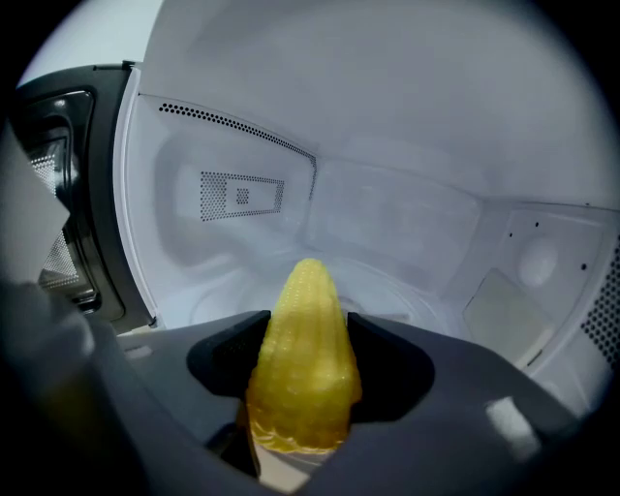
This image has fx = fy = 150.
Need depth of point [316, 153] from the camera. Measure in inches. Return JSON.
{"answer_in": 9.2}

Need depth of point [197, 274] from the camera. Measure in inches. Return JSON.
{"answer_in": 5.5}

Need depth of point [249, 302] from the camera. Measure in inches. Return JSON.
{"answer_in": 5.6}

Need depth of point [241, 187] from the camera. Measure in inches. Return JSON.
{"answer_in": 7.2}

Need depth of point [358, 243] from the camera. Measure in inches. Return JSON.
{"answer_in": 10.3}

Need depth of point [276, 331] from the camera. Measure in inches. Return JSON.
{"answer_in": 3.1}

